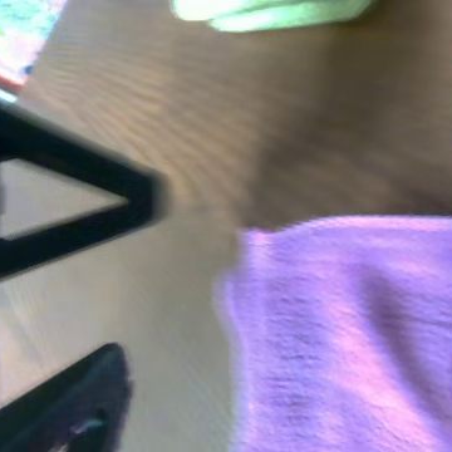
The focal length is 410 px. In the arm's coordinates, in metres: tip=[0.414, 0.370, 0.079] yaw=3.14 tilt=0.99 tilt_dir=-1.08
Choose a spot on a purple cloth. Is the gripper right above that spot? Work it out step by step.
Purple cloth: at (362, 295)
Spot straight below the gripper: (411, 384)
Offset right in the picture ≈ -0.014 m
Offset up in the picture ≈ 0.035 m
Picture right, in the arm's axes = (cos(yaw), sin(yaw)) = (cos(3.14), sin(3.14)) = (-1.000, 0.002)
Picture up, in the arm's axes = (-sin(yaw), cos(yaw)) = (-0.002, -1.000)
Move = offset right × picture right + offset up × picture up = -0.014 × (-1.000, 0.002) + 0.035 × (-0.002, -1.000) = (0.014, -0.035) m
New position = tip + move = (0.414, 0.370) + (0.014, -0.035) = (0.428, 0.335) m
Distance to move = √(0.014² + (-0.035)²) = 0.038 m
Lined up (within 0.02 m)? 0.038 ≥ 0.02, so no
